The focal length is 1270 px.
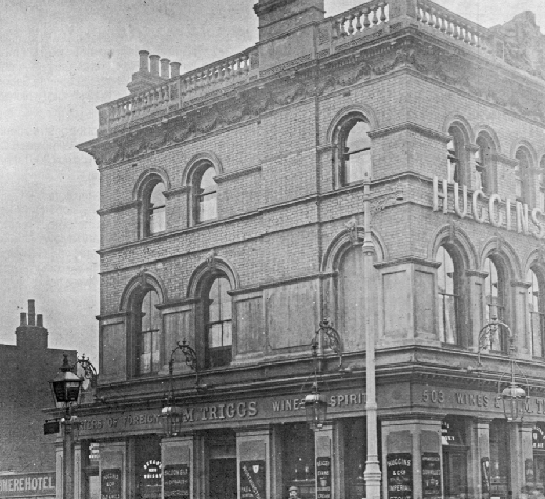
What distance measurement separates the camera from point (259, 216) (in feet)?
103

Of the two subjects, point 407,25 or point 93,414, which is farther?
point 93,414

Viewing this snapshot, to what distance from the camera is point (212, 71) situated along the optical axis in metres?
33.1

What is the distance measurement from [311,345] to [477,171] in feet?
19.0

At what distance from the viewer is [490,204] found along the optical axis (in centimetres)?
2992

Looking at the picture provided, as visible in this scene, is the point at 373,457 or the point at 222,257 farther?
the point at 222,257

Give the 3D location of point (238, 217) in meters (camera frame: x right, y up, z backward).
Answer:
(-0.85, 0.80, -32.02)

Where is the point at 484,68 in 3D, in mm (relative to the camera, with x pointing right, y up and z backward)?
(5076, 4322, -30277)

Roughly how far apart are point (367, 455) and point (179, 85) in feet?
39.5

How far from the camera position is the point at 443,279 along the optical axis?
29.2 metres

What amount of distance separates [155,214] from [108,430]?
5.99 metres

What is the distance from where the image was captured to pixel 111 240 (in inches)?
1388

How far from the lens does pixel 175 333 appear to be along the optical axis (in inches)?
1321

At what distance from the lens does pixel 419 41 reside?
28.6m

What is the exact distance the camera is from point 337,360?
2895 centimetres

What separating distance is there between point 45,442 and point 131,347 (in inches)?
233

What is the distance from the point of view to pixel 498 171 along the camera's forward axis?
30.5 m

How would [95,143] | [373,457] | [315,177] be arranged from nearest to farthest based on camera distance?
[373,457] < [315,177] < [95,143]

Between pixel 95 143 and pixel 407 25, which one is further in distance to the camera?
pixel 95 143

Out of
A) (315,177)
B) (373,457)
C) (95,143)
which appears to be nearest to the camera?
(373,457)

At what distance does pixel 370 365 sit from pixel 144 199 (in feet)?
38.9

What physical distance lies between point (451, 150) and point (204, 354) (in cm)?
831

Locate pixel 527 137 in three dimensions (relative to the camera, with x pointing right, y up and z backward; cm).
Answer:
(640, 282, -3170)
